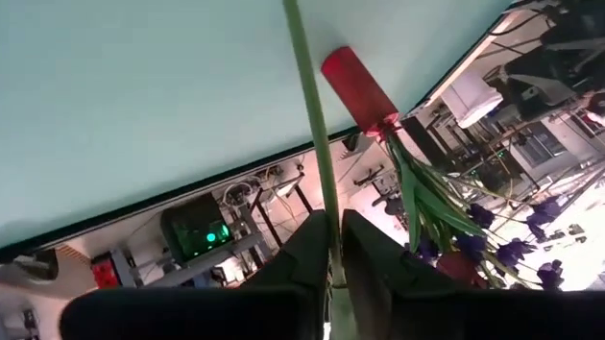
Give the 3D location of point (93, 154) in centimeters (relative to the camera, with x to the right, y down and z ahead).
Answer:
(-22.6, -1.7, 33.7)

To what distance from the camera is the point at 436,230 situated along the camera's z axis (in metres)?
0.321

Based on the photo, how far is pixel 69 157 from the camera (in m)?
0.322

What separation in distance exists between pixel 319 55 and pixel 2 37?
30.3 centimetres

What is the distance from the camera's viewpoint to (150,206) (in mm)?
482

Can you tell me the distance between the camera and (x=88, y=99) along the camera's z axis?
10.82 inches

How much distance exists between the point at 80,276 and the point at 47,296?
0.270m

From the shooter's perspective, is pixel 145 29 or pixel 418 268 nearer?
pixel 418 268

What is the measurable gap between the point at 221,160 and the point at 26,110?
0.911 feet

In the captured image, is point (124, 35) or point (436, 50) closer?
point (124, 35)

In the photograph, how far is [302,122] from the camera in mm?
551

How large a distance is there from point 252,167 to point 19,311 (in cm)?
306.3

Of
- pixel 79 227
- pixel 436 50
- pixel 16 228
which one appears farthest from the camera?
pixel 436 50

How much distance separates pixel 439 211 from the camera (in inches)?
12.52

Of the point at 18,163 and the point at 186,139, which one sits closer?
the point at 18,163

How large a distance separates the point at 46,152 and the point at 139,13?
17.0 centimetres

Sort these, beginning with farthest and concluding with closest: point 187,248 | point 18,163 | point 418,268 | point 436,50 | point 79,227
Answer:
point 187,248, point 436,50, point 79,227, point 18,163, point 418,268

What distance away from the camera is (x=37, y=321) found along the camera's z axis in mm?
2581

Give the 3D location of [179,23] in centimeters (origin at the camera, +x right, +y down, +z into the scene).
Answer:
(-10.3, -12.3, 26.1)

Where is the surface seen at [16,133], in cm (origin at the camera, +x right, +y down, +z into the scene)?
(-24.2, -3.1, 26.5)

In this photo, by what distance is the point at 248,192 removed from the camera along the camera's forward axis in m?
3.176

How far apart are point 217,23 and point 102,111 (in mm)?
138

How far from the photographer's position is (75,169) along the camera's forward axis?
341mm
